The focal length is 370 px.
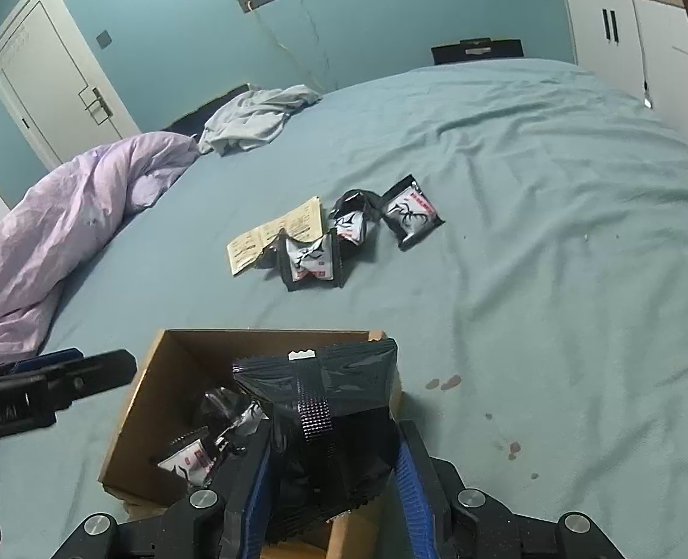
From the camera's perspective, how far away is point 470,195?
0.386 metres

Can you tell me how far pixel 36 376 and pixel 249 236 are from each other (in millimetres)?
376

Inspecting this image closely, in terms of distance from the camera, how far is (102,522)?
0.177ft

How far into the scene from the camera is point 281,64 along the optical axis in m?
1.637

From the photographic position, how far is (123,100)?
176.3 cm

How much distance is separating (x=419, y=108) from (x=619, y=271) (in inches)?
20.05

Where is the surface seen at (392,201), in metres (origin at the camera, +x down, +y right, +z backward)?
(-0.079, 0.049, -0.363)

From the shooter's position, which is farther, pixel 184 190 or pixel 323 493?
pixel 184 190

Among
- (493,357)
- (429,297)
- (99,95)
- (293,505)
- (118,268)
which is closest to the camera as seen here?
(293,505)

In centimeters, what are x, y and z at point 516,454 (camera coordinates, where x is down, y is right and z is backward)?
(10.6, 11.0, -19.3)

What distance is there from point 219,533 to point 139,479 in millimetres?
214

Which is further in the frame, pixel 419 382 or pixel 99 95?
pixel 99 95

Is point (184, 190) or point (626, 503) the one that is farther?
point (184, 190)

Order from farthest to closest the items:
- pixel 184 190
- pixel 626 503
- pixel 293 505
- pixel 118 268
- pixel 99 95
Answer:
pixel 99 95 → pixel 184 190 → pixel 118 268 → pixel 626 503 → pixel 293 505

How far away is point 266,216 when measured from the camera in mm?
502

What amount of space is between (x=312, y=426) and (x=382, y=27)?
6.121ft

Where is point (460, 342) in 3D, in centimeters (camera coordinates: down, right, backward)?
(4.6, 8.8, -26.4)

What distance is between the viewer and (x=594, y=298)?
247 mm

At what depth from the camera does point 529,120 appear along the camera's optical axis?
1.584ft

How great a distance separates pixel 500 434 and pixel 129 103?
95.52 inches

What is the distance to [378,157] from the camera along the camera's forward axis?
1.702 feet

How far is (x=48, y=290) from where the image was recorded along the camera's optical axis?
1.847 ft

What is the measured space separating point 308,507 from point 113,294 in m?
0.570
